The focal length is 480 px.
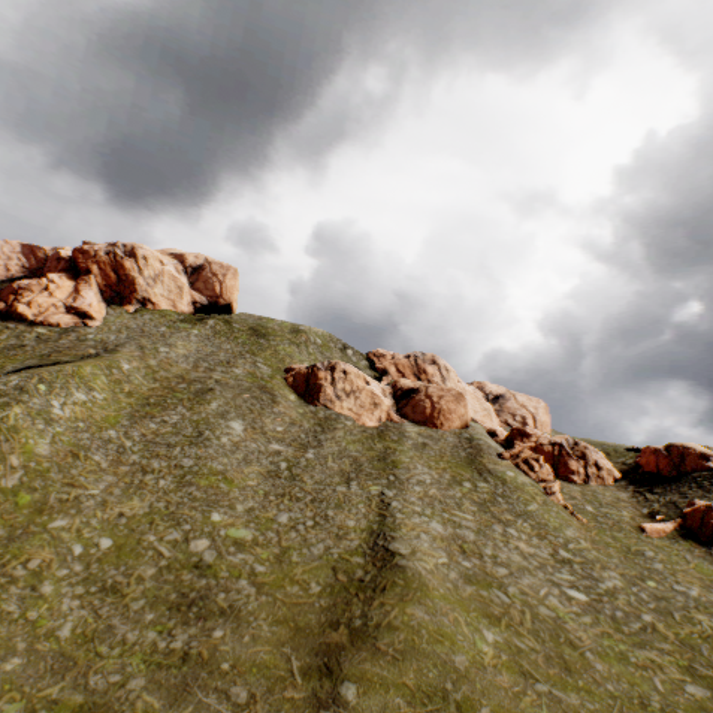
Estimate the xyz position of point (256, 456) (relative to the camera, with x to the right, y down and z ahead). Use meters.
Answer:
(-9.29, 9.40, 44.76)

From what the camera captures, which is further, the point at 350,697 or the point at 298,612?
the point at 298,612

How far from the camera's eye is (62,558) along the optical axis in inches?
1125

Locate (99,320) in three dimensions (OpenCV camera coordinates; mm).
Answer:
(-36554, -4958, 69040)

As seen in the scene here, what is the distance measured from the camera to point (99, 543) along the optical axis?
3045cm

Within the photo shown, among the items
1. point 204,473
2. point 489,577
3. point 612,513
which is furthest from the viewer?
point 612,513

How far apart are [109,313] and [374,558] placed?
2359 inches

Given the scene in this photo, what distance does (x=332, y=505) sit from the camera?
37.7 m

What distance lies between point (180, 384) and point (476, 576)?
39086 mm

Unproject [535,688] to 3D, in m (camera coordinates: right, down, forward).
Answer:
(8.52, 15.80, 22.57)

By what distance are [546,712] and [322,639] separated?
10.7m

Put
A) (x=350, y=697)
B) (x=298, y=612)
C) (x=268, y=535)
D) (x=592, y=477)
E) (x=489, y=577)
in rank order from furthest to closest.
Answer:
1. (x=592, y=477)
2. (x=268, y=535)
3. (x=489, y=577)
4. (x=298, y=612)
5. (x=350, y=697)

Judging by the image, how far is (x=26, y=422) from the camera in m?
37.8

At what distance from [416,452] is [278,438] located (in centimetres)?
1415

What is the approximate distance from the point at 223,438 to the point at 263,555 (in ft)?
54.7

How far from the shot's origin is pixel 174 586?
27.7m

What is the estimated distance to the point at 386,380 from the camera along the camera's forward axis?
79.7m

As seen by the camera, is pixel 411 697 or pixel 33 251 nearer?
pixel 411 697

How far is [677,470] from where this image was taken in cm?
5229

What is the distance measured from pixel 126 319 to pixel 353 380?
35300mm

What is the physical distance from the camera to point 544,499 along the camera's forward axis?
143 feet

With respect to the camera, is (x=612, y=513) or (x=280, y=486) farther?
(x=612, y=513)

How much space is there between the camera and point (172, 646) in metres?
23.4
